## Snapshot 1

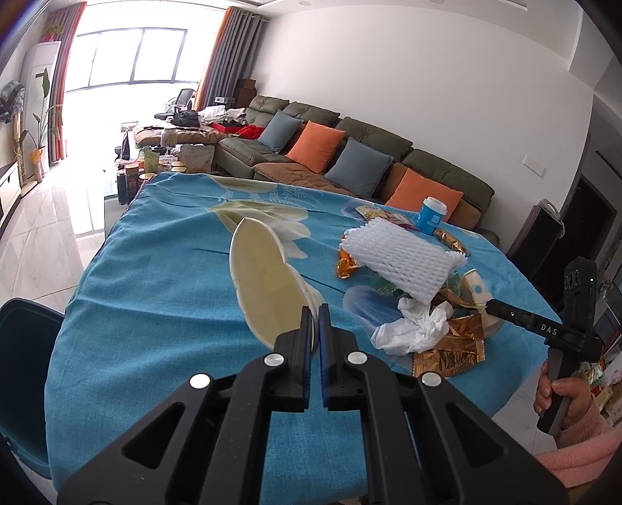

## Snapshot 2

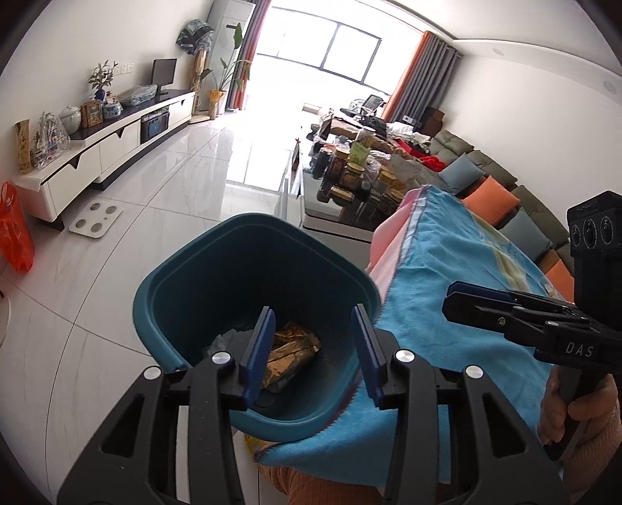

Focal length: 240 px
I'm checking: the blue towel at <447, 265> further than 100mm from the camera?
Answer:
yes
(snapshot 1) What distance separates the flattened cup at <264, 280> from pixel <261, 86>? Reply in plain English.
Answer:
Straight line: 3670mm.
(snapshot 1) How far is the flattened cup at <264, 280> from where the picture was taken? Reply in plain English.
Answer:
It's about 139mm away.
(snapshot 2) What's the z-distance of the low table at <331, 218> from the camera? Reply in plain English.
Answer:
It's 896mm away.
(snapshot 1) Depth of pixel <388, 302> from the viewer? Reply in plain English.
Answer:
That's 274mm.
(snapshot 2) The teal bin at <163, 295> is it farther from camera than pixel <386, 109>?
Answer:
no
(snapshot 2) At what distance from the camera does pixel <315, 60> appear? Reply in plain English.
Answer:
It's about 3577mm away.
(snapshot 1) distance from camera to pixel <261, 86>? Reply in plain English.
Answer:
About 2821mm.
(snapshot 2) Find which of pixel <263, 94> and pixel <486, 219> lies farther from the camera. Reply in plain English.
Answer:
The farther one is pixel <263, 94>.
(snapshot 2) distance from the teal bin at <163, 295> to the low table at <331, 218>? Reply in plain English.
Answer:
That's roughly 754mm.
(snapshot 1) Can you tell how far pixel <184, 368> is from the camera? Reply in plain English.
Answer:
Its depth is about 135mm.
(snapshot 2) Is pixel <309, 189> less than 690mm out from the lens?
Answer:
no
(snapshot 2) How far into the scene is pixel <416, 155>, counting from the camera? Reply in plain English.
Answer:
That's 2340mm.
